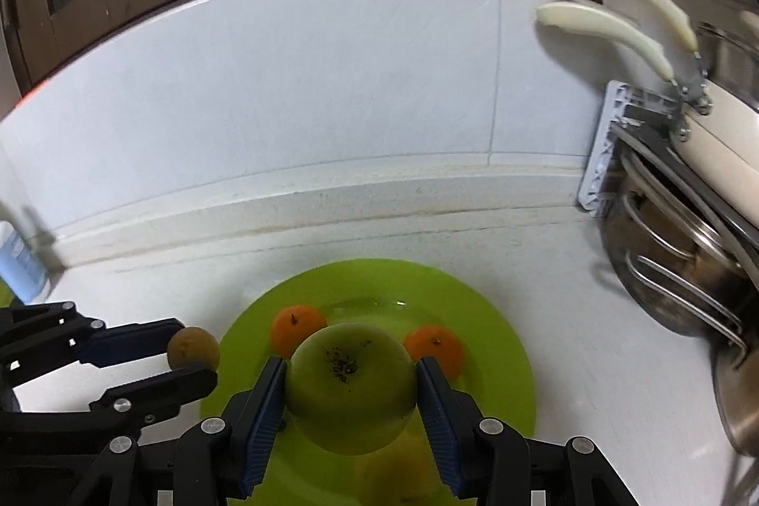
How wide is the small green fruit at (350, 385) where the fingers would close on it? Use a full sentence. To fit around the small green fruit at (350, 385), the fingers should spread 4.5 cm.
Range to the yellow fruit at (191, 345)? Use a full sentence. Seen from the camera, the yellow fruit at (191, 345) lies at a depth of 13.9 cm.
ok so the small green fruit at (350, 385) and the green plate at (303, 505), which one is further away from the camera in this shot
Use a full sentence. In terms of distance to the camera, between the small green fruit at (350, 385) and the green plate at (303, 505) the larger belongs to the green plate.
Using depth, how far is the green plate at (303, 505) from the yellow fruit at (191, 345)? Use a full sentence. The green plate at (303, 505) and the yellow fruit at (191, 345) are 11.1 cm apart.
